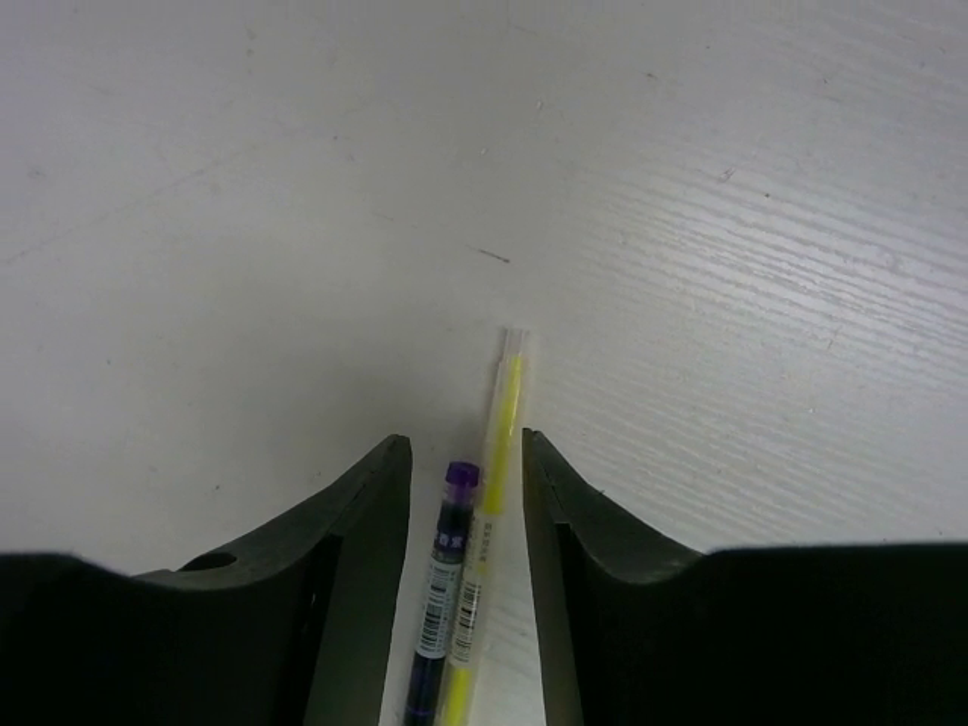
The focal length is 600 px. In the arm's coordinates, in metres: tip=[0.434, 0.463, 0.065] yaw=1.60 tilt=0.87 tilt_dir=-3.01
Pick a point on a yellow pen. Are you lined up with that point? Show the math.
Yellow pen: at (505, 407)
Where the gripper would land if lowered straight down: (479, 432)
Error right in the image ≈ 0.008 m
Error up in the image ≈ 0.008 m
Image right, in the arm's axes = (cos(yaw), sin(yaw)) = (cos(1.60), sin(1.60)) = (-0.029, 1.000)
Image up, in the arm's axes = (-sin(yaw), cos(yaw)) = (-1.000, -0.029)
Move = error right × image right + error up × image up = 0.008 × (-0.029, 1.000) + 0.008 × (-1.000, -0.029) = (-0.008, 0.008) m
Goal = tip + move = (0.434, 0.463) + (-0.008, 0.008) = (0.426, 0.471) m
Distance to move = √((-0.008)² + 0.008²) = 0.011 m
Lined up (within 0.02 m)? 0.011 < 0.02, so yes
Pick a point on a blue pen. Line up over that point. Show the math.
Blue pen: at (462, 475)
Where the gripper would land if lowered straight down: (479, 432)
Error right in the image ≈ -0.004 m
Error up in the image ≈ -0.012 m
Image right, in the arm's axes = (cos(yaw), sin(yaw)) = (cos(1.60), sin(1.60)) = (-0.029, 1.000)
Image up, in the arm's axes = (-sin(yaw), cos(yaw)) = (-1.000, -0.029)
Move = error right × image right + error up × image up = -0.004 × (-0.029, 1.000) + (-0.012) × (-1.000, -0.029) = (0.012, -0.004) m
Goal = tip + move = (0.434, 0.463) + (0.012, -0.004) = (0.446, 0.459) m
Distance to move = √(0.012² + (-0.004)²) = 0.013 m
Already lined up (within 0.02 m)? 0.013 < 0.02, so yes
